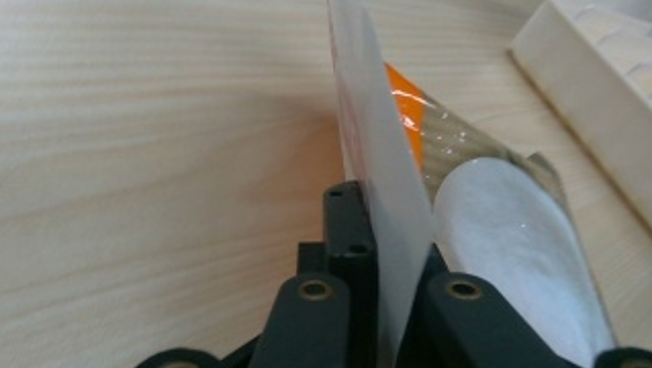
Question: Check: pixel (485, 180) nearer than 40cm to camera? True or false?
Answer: true

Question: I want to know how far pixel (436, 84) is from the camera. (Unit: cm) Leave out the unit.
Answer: 27.4

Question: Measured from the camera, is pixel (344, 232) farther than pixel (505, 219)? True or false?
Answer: false

